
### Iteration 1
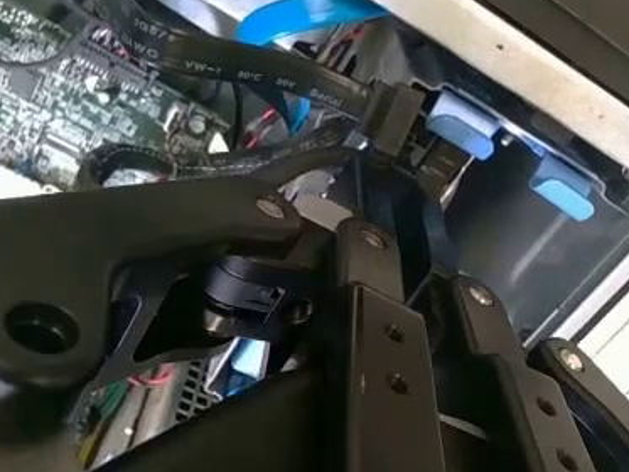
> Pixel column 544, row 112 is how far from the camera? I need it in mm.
140 mm.
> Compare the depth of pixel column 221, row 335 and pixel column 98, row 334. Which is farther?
Pixel column 221, row 335.
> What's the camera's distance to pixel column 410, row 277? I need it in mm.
141 mm.
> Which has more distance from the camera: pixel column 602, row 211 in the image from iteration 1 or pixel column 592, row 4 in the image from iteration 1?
Pixel column 602, row 211 in the image from iteration 1.

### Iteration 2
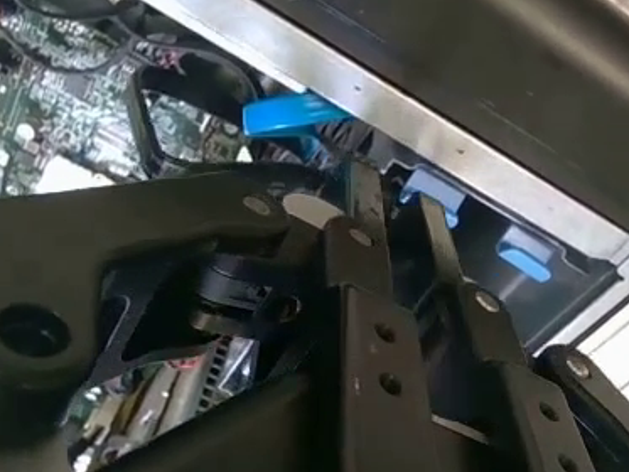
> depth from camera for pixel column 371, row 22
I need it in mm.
139 mm.
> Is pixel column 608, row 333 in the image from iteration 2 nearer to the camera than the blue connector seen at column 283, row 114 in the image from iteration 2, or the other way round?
The blue connector seen at column 283, row 114 in the image from iteration 2.

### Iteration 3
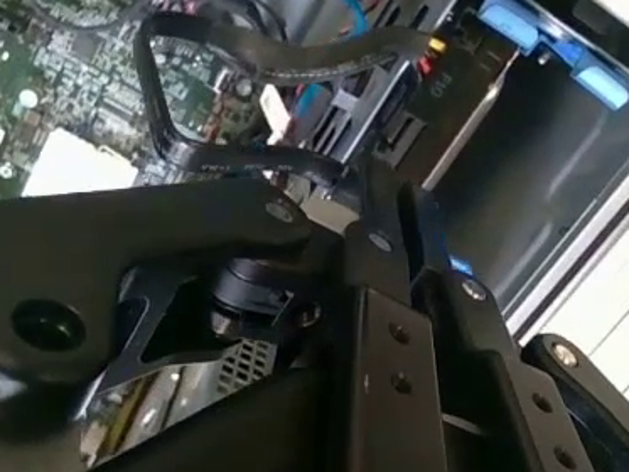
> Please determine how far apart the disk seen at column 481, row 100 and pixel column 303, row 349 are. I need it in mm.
113 mm.
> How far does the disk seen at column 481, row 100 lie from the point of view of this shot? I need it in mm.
192 mm.
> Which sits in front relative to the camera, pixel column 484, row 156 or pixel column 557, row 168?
Pixel column 557, row 168.
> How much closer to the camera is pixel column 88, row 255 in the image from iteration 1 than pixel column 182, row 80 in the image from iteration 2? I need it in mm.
232 mm.
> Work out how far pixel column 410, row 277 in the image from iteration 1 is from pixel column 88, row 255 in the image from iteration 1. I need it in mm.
74 mm.
